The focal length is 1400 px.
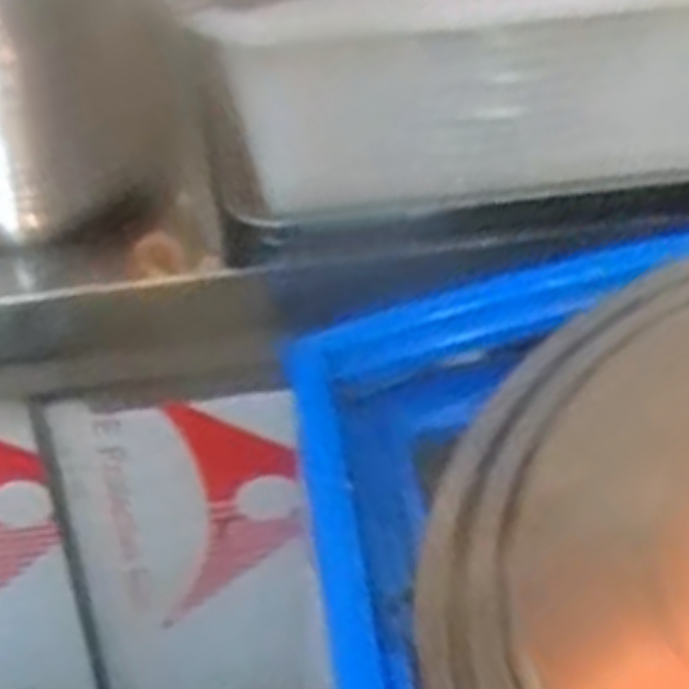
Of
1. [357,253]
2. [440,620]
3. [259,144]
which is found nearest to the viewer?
[440,620]

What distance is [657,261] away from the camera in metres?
0.842

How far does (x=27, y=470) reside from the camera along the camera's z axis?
1.027 metres

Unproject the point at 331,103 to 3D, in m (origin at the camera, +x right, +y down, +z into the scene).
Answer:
(-0.007, -0.136, 0.786)

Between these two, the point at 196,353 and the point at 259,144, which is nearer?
the point at 259,144

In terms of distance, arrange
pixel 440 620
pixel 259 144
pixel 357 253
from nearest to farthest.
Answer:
pixel 440 620 → pixel 259 144 → pixel 357 253

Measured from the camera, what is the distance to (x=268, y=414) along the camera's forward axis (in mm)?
991

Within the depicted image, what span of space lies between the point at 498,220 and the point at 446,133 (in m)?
0.086

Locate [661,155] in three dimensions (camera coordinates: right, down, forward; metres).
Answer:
(0.194, -0.116, 0.861)

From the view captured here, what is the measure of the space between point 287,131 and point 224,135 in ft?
0.121

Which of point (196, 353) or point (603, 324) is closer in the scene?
point (603, 324)

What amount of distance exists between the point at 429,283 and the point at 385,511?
0.188 m

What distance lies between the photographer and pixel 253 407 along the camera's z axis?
38.71 inches

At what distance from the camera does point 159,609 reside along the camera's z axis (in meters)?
1.149

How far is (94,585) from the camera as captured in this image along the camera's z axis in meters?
1.127

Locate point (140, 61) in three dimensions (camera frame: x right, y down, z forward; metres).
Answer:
(-0.114, -0.158, 0.774)

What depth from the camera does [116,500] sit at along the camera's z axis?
3.461 feet

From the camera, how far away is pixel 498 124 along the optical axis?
32.45 inches

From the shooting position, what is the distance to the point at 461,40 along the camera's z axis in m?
0.767

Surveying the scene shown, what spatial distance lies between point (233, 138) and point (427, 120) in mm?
113

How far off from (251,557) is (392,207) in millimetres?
370

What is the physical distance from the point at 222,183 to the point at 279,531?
35.3 centimetres
